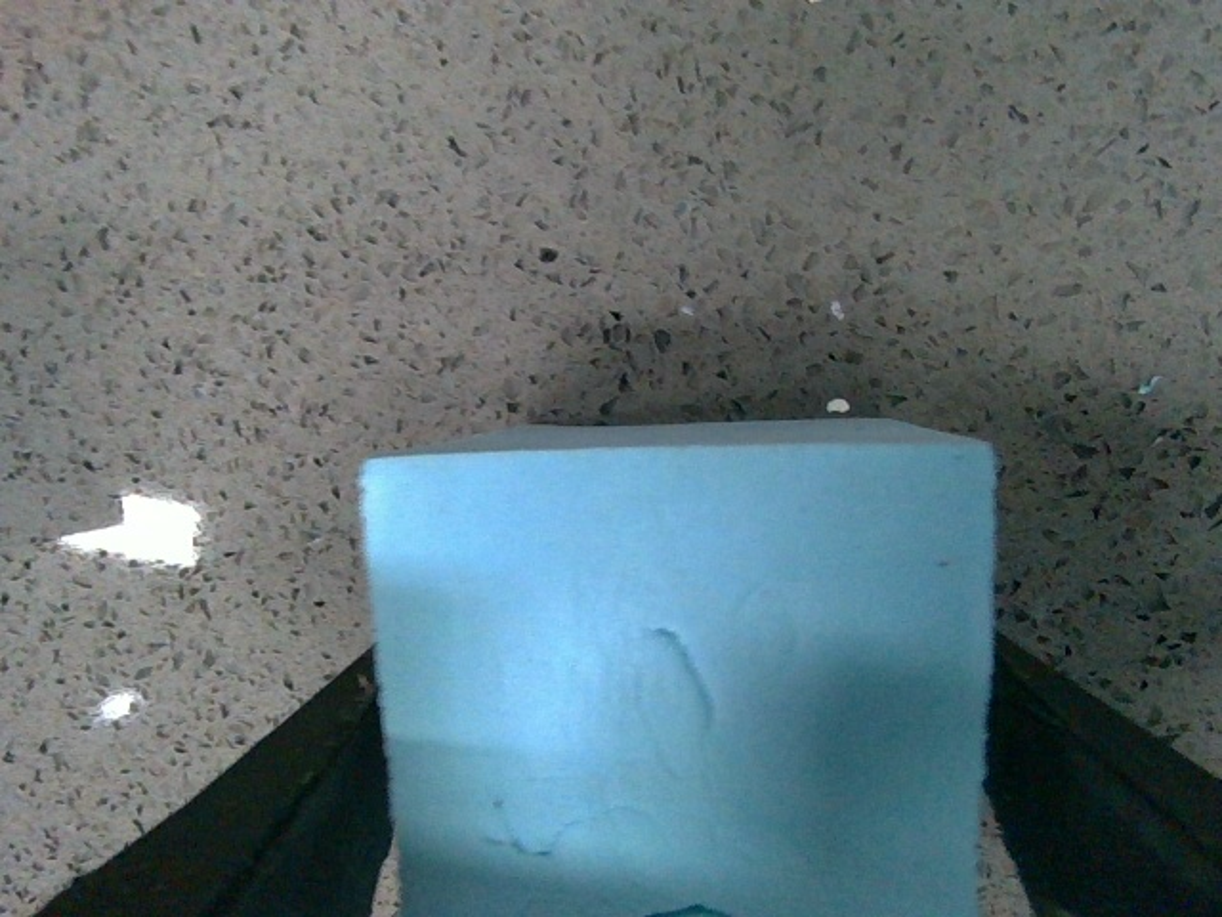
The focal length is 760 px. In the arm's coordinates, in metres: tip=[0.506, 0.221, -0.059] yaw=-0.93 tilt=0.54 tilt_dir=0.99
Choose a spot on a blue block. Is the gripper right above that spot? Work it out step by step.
Blue block: pixel (684, 658)
Going straight down, the gripper lands at: (671, 638)
Offset right in the image ≈ 0.005 m
Offset up in the image ≈ 0.006 m (as if seen from straight overhead; perspective puts the point's pixel below the landing spot)
Image right, in the arm's axes = (cos(yaw), sin(yaw)) = (cos(-0.93), sin(-0.93)) = (0.598, -0.802)
Image up, in the arm's axes = (-sin(yaw), cos(yaw)) = (0.802, 0.598)
Move = offset right × image right + offset up × image up = 0.005 × (0.598, -0.802) + 0.006 × (0.802, 0.598) = (0.008, 0.000) m
Goal = tip + move = (0.506, 0.221) + (0.008, 0.000) = (0.514, 0.221) m
Distance to move = √(0.008² + 0.000²) = 0.008 m
Lined up (within 0.02 m)? 0.008 < 0.02, so yes
